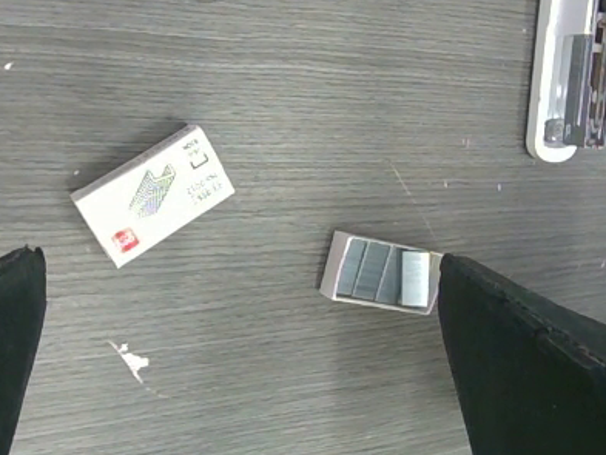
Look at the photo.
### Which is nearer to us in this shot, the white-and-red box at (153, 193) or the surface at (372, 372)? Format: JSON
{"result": "white-and-red box at (153, 193)"}

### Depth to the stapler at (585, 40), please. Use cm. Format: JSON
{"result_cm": 31.5}

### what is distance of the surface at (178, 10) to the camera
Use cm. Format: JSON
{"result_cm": 24.9}

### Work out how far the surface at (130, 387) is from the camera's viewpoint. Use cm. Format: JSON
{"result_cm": 27.5}

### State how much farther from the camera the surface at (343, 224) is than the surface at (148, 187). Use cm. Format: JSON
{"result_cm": 6.3}

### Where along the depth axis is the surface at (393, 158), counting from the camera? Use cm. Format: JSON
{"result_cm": 31.0}

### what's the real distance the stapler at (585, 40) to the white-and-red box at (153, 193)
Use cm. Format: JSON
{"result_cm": 21.4}

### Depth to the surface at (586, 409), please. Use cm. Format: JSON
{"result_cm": 8.6}

